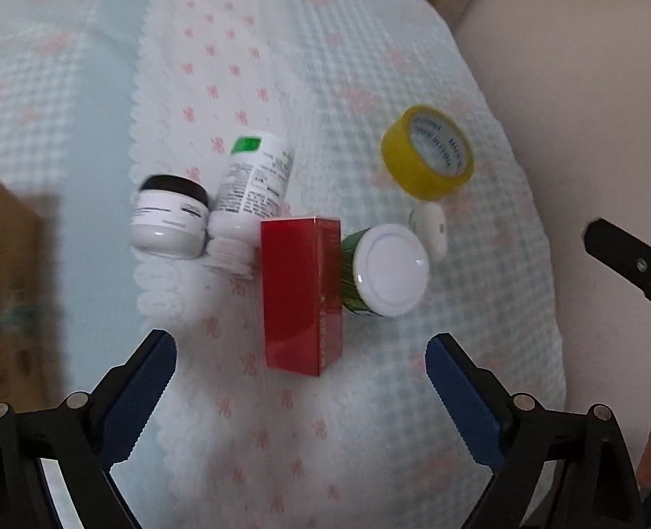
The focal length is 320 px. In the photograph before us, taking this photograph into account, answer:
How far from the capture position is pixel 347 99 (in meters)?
0.293

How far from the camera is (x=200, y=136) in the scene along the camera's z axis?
237 millimetres

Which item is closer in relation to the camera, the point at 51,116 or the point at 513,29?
the point at 51,116

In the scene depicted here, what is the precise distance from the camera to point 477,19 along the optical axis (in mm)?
538

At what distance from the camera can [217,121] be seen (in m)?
0.245

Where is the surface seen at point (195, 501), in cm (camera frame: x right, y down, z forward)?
(-8.7, 17.0, 16.6)

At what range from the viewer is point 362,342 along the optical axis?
247 millimetres

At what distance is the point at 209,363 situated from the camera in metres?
0.204

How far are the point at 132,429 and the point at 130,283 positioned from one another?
0.151m

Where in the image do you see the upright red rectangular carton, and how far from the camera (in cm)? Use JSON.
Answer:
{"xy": [302, 292], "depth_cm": 18.5}

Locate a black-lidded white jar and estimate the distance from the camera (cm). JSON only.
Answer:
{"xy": [170, 217], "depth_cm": 18.4}

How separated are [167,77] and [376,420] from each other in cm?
36.2

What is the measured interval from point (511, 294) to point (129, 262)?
383mm

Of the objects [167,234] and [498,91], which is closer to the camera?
[167,234]

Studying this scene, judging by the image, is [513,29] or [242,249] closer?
[242,249]

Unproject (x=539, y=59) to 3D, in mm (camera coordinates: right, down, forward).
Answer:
(440, -398, 431)

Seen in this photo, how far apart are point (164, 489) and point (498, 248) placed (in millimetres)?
394

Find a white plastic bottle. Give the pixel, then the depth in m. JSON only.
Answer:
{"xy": [252, 189], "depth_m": 0.219}

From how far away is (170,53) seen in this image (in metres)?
0.247

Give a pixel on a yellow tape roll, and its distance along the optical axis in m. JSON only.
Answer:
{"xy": [429, 152], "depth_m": 0.302}

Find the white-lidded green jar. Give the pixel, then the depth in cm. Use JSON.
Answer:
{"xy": [388, 269], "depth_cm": 22.6}

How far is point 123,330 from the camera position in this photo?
0.181m
